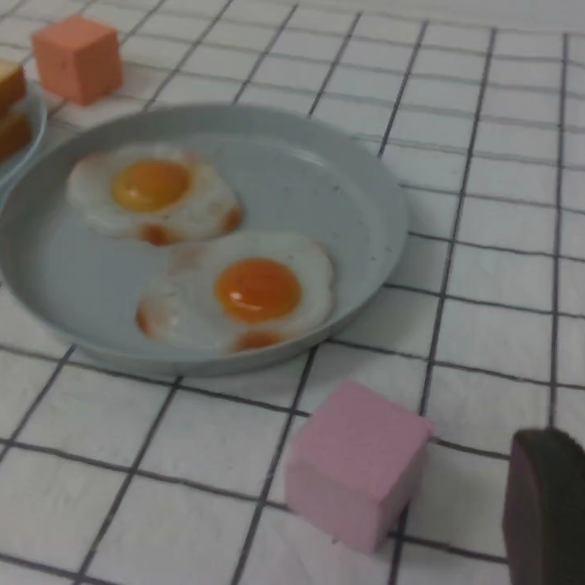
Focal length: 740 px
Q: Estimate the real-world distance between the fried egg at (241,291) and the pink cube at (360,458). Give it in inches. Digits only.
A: 4.3
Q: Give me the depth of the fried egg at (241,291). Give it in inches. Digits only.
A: 12.3
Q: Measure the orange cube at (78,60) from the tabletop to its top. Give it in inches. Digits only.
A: 1.4
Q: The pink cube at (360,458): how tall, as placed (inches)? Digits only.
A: 1.3
